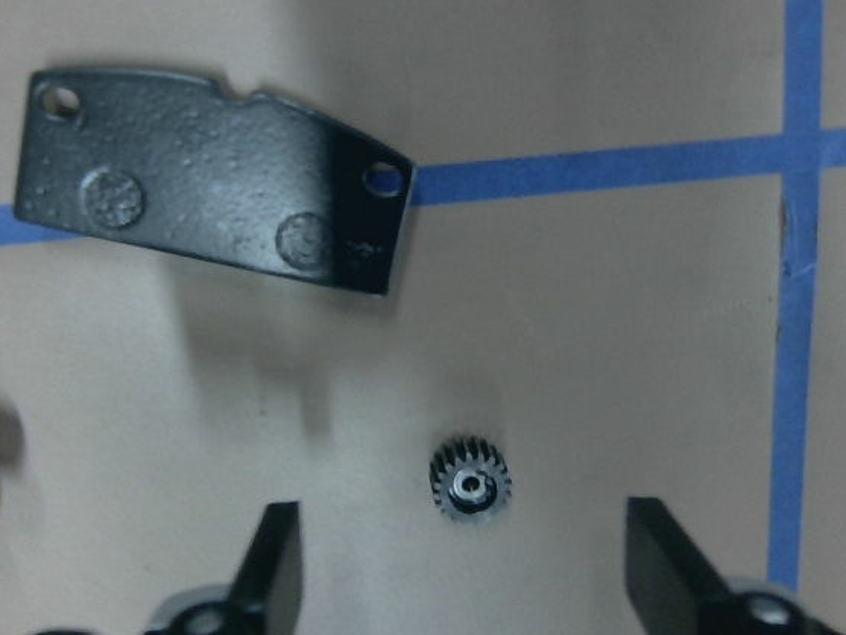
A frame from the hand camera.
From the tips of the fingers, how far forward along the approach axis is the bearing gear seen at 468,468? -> 1.3 in ahead.
